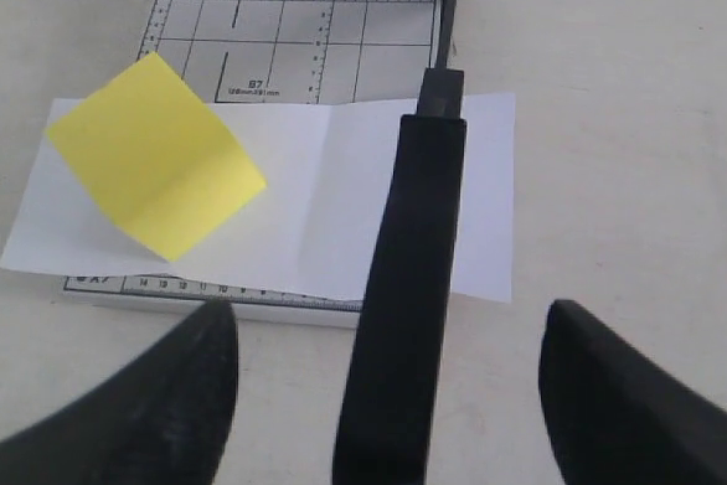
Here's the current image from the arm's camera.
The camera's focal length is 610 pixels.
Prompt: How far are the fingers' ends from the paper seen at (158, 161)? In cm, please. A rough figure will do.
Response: 17 cm, roughly.

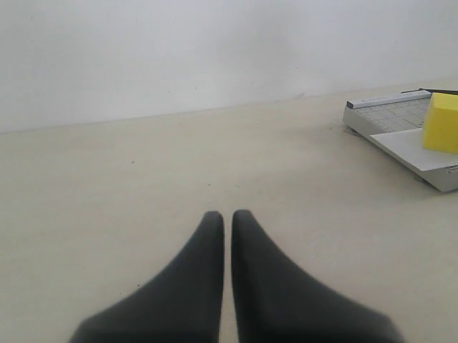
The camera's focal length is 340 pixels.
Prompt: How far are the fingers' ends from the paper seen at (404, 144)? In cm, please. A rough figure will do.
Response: 44 cm, roughly.

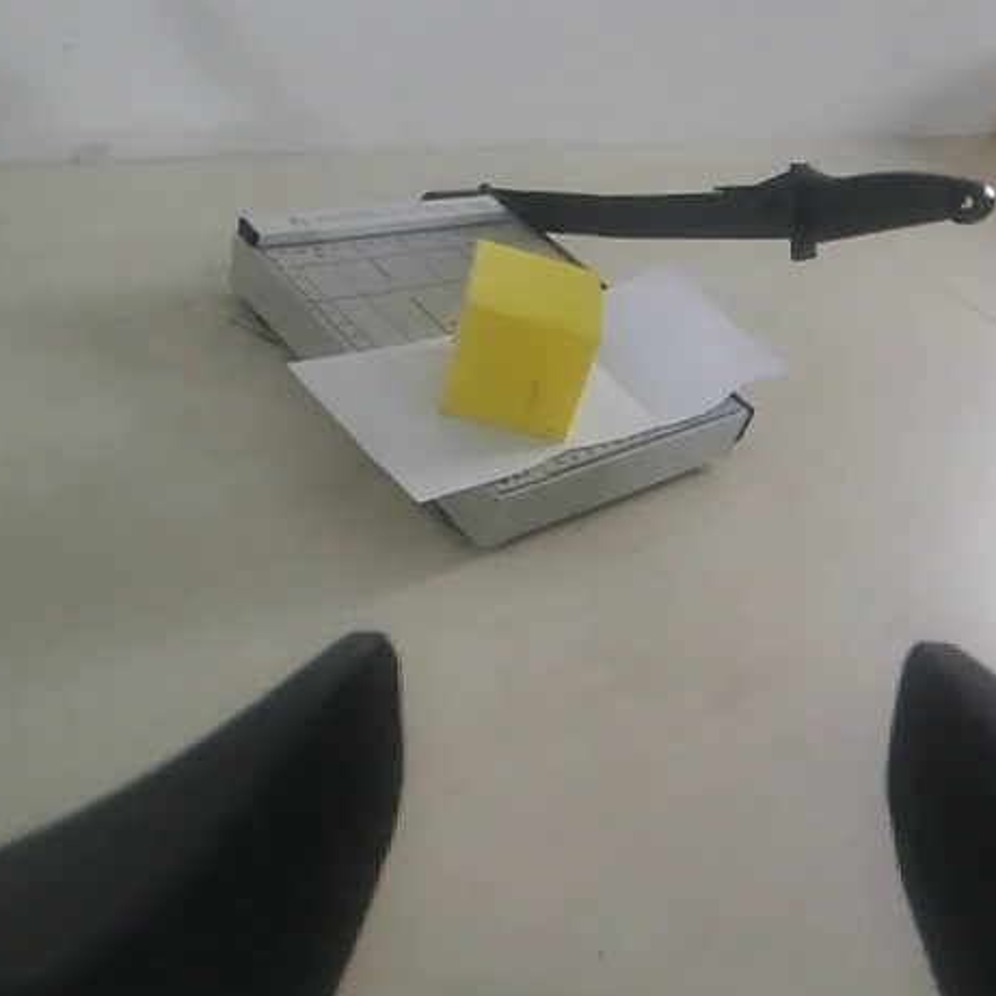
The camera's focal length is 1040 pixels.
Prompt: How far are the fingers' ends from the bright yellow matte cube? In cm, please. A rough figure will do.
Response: 34 cm, roughly.

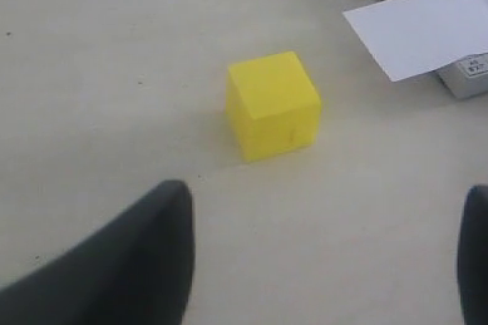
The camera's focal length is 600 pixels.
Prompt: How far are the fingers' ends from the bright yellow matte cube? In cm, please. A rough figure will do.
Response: 37 cm, roughly.

